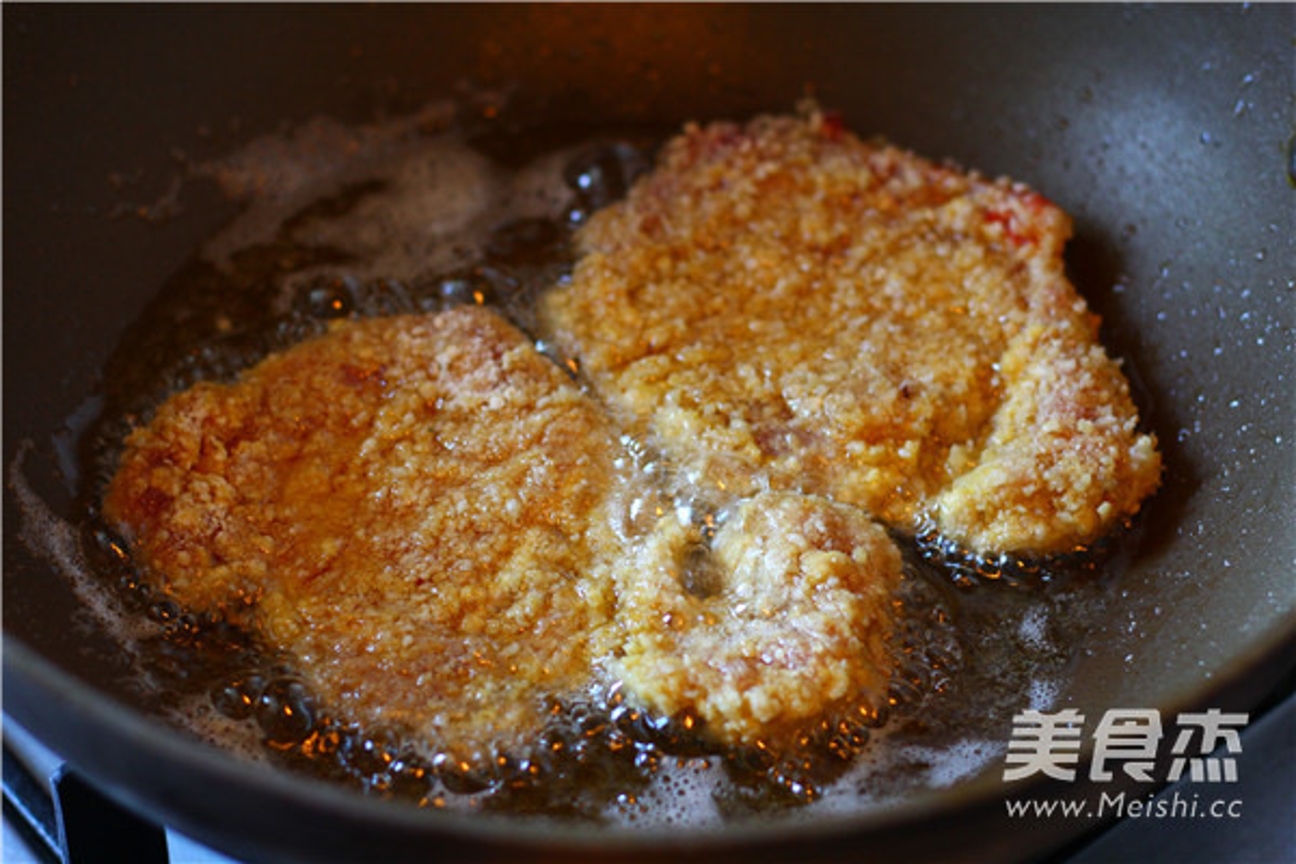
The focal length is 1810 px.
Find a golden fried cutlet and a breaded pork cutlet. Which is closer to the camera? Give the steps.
Golden fried cutlet: pixel (858, 335), depth ≈ 37.1 cm
Breaded pork cutlet: pixel (487, 543), depth ≈ 33.6 cm
Depths: 33.6 < 37.1
Closer: breaded pork cutlet
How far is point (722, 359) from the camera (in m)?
0.37
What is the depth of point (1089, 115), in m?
0.40
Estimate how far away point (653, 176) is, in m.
0.41
